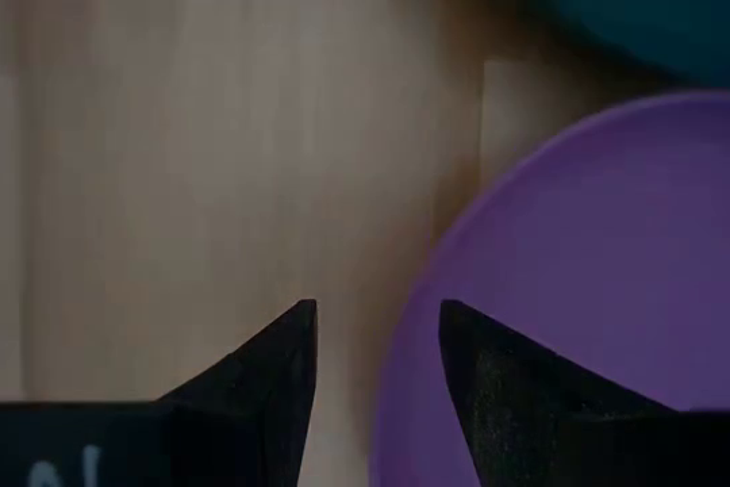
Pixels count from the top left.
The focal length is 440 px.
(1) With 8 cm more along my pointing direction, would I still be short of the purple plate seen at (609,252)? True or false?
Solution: False
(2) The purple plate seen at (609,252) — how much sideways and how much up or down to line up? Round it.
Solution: 8 cm right; 0 cm up
